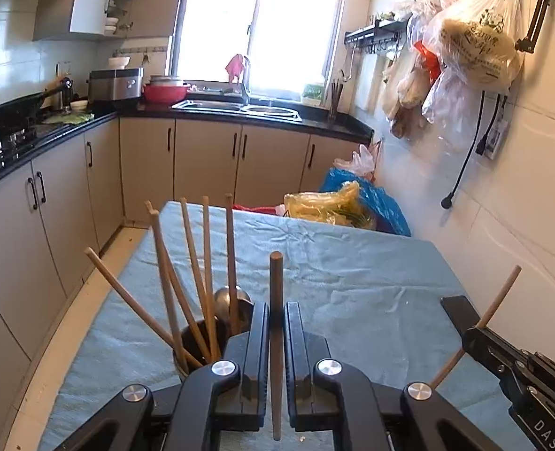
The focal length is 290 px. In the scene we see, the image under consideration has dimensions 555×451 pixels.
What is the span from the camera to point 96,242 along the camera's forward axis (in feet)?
4.518

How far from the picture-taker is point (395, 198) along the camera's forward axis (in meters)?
1.190

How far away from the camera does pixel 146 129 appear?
1463mm

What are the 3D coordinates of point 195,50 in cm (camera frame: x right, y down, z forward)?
(-61.2, -132.1, 182.1)

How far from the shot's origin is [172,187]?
5.436ft

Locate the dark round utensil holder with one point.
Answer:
(193, 348)

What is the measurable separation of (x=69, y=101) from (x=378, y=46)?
1.861 meters

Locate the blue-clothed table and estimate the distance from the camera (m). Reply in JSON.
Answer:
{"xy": [373, 292], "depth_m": 0.511}

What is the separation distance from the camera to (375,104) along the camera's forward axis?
58.59 inches

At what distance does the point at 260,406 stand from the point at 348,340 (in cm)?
37.7

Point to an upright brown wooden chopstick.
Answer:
(275, 344)

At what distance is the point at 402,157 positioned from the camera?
1.156 metres

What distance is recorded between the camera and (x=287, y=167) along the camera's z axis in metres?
1.610

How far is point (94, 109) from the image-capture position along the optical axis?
129.8cm

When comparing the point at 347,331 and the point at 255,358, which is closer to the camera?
the point at 255,358

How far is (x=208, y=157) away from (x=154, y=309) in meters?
1.303

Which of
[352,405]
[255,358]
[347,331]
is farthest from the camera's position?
[347,331]

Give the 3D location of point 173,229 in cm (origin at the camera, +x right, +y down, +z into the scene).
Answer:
(-21.6, 0.6, 57.6)

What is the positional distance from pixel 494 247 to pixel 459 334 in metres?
0.300

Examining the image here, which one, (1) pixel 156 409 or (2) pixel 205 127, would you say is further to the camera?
(2) pixel 205 127
